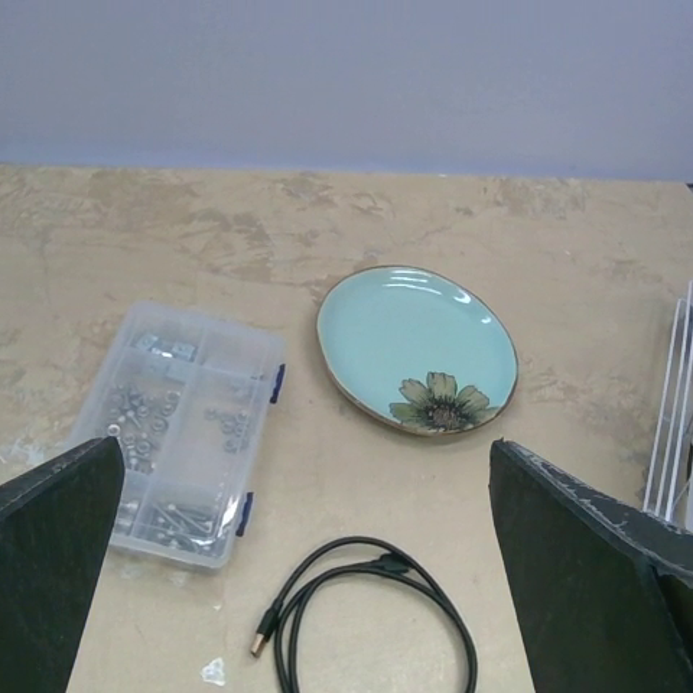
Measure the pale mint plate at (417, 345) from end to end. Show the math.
Actual size ≈ 20.0 cm
Edge pixels: (322, 304), (511, 398)
Size in pixels = √((511 − 322)² + (398 − 304)²) = 211 px
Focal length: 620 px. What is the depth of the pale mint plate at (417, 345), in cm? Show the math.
Depth = focal length × actual size ÷ size in pixels = 620 × 20.0 ÷ 211 = 58.8 cm
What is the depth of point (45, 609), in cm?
10.8
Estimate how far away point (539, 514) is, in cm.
11.1
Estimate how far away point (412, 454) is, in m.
0.550
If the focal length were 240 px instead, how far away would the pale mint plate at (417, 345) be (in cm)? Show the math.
Depth = focal length × actual size ÷ size in pixels = 240 × 20.0 ÷ 211 = 22.7 cm
